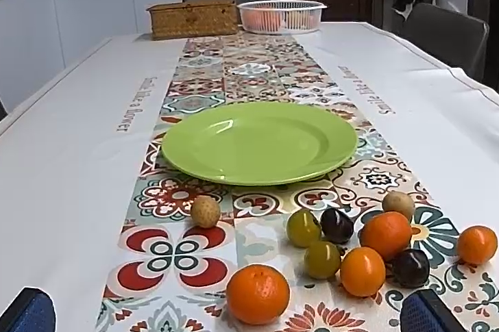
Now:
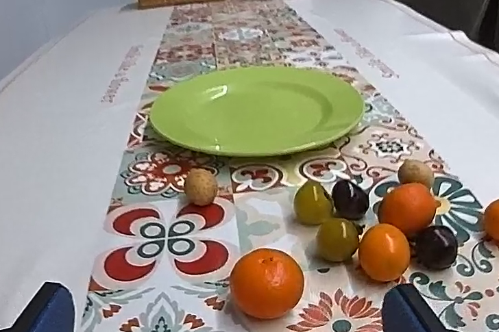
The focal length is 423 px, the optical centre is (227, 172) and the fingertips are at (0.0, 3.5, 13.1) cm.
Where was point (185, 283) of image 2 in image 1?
[188, 294]
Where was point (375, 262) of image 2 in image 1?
[354, 280]
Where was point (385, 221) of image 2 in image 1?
[365, 245]
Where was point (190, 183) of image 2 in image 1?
[196, 208]
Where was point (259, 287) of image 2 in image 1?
[249, 297]
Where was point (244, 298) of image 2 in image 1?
[236, 306]
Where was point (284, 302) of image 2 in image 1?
[270, 311]
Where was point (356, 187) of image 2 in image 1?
[343, 215]
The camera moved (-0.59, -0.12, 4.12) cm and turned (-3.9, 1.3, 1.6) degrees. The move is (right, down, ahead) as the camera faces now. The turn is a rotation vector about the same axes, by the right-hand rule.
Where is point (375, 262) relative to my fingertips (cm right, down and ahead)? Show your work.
Match in image 1: (354, 280)
Lens distortion: large, but it has little effect on this depth
With the camera's turn undone = (354, 280) rotated by (3.9, -1.3, -1.6) degrees = (344, 246)
Disparity in x = 344 − 375 = -31 px
Pixels from centre = 344 − 227 = 117 px
Depth = (focal length × move right − pixels from centre × move ahead) ÷ disparity = (423 × (-0.59) − 117 × 4.12) ÷ (-31) = (-249.57 − 482.04) ÷ (-31) = -731.61 ÷ (-31) = 23.6 cm
Right of the camera ≈ 8.8 cm
Down from the camera ≈ 5.4 cm
Offset = (right, down, depth) − fingertips = (8.8, 5.4, 23.6) − (0.0, 3.5, 13.1) = (8.8, 1.9, 10.5) cm
Would closing now pinch that exact spot? no
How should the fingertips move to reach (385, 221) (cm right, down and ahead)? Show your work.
Match in image 1: (365, 245)
Lens distortion: small
With the camera's turn undone = (365, 245) rotated by (3.9, -1.3, -1.6) degrees = (355, 212)
Disparity in x = 355 − 385 = -30 px
Pixels from centre = 355 − 227 = 128 px
Depth = (focal length × move right − pixels from centre × move ahead) ÷ disparity = (423 × (-0.59) − 128 × 4.12) ÷ (-30) = (-249.57 − 527.36) ÷ (-30) = -776.93 ÷ (-30) = 25.9 cm
Right of the camera ≈ 10.2 cm
Down from the camera ≈ 3.2 cm
Offset = (right, down, depth) − fingertips = (10.2, 3.2, 25.9) − (0.0, 3.5, 13.1) = (10.2, -0.3, 12.8) cm
Would closing now pinch that exact spot? no
